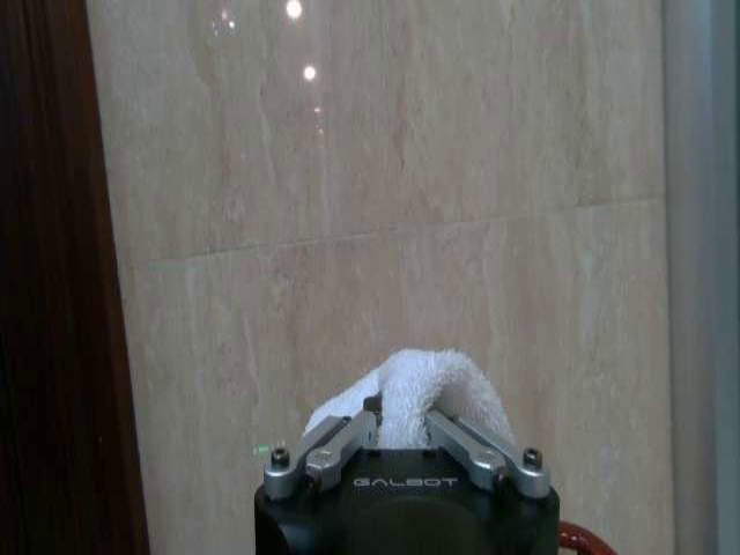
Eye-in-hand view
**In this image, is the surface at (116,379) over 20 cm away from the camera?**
Yes.

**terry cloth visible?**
Yes.

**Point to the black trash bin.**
I can't answer that: there isn't a black trash bin in the photo.

